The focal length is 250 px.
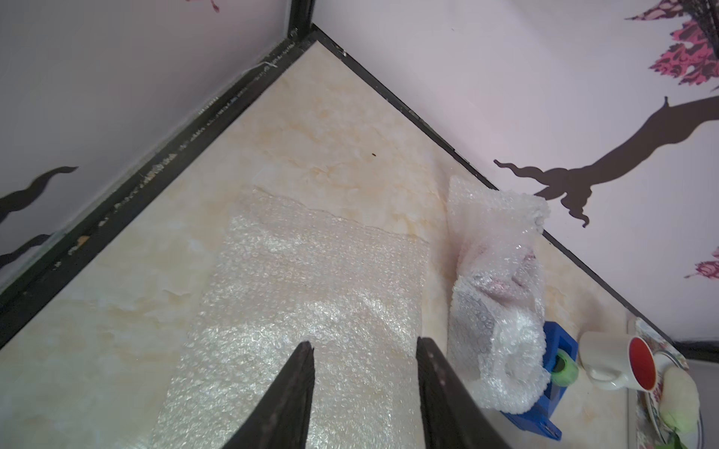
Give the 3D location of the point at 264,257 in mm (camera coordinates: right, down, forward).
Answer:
(-126, 50, 326)

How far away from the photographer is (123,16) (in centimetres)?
22.9

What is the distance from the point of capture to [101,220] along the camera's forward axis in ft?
0.924

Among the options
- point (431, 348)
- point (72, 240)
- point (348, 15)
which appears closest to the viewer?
point (431, 348)

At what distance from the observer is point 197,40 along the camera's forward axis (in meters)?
0.316

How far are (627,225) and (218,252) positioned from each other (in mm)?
736

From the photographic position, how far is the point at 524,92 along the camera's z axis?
16.52 inches

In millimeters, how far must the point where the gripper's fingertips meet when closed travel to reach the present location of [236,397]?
266

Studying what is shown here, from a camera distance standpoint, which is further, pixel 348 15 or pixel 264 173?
pixel 348 15

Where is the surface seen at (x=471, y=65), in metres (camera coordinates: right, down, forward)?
(0.187, -0.240, 0.426)

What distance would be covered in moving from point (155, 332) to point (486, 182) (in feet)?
1.994

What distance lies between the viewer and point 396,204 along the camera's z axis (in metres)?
0.428

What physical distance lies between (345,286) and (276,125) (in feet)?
0.816

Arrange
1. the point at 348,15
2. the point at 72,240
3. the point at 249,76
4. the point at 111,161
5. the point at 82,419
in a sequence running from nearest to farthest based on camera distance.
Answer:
the point at 82,419, the point at 72,240, the point at 111,161, the point at 249,76, the point at 348,15

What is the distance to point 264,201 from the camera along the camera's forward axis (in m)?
0.345

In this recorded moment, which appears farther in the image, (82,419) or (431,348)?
(82,419)

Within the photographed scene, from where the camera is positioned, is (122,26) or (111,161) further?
(111,161)

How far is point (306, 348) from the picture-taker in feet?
0.298

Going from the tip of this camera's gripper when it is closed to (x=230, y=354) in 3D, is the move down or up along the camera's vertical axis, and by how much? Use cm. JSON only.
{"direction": "down", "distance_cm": 9.6}

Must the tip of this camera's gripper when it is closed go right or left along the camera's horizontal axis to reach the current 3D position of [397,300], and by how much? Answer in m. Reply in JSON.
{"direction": "right", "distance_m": 0.055}

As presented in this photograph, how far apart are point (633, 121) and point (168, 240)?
66.5 centimetres

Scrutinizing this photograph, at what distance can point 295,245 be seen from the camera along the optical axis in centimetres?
34.5

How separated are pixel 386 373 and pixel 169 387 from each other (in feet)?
0.822

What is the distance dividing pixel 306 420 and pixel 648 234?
2.364 ft

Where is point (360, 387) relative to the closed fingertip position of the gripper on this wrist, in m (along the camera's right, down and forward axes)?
(-0.001, 0.159, 0.234)

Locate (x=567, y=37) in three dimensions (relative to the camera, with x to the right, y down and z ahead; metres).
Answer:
(0.287, -0.234, 0.349)

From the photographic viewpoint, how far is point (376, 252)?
15.32 inches
